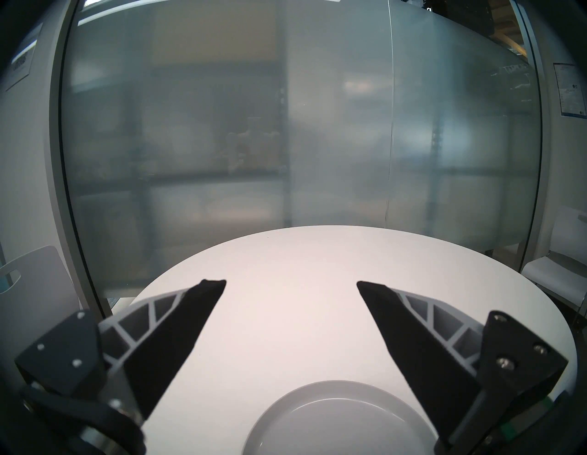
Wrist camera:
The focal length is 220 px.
The distance separating the point at (162, 226) and the pale grey-white plate located at (336, 419) is roughly 91 centimeters.
Of the two, the point at (377, 137) and the point at (256, 438), the one nearest the camera is the point at (256, 438).
Between the point at (118, 113) and the point at (225, 424), the one closer to the camera is the point at (225, 424).
